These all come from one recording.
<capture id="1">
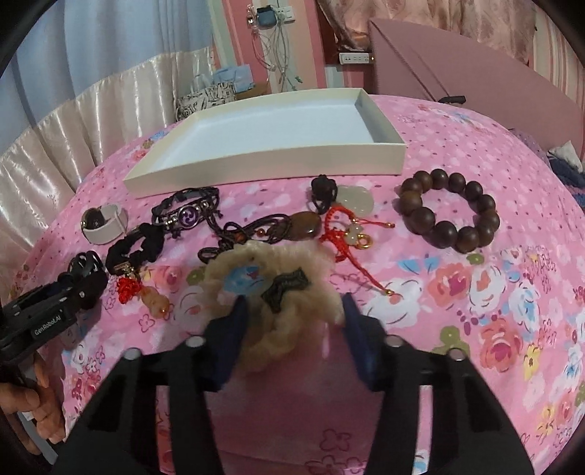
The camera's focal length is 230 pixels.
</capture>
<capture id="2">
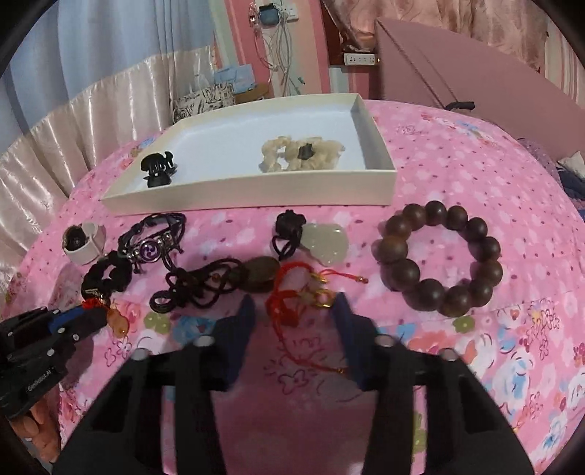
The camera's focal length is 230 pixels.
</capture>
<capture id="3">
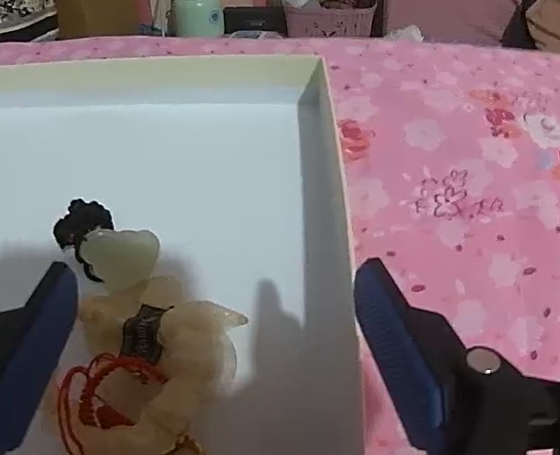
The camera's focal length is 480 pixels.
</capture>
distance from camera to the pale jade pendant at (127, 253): 19.2 cm
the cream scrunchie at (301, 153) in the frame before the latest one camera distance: 19.2 cm
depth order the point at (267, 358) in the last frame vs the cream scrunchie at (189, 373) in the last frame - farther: the point at (267, 358) in the last frame
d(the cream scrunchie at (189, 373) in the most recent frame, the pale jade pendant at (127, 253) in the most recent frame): 7.0 cm
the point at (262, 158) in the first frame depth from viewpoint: 19.4 cm
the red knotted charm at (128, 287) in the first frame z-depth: 13.8 cm
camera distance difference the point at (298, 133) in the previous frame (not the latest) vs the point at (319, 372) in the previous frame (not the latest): 17.7 cm
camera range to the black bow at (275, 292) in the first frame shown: 11.3 cm
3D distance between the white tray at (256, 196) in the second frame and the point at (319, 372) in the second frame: 13.6 cm
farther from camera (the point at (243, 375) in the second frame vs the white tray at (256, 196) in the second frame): the white tray at (256, 196) in the second frame
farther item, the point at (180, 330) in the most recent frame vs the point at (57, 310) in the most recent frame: the point at (180, 330) in the most recent frame
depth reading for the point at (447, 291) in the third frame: 19.1 cm
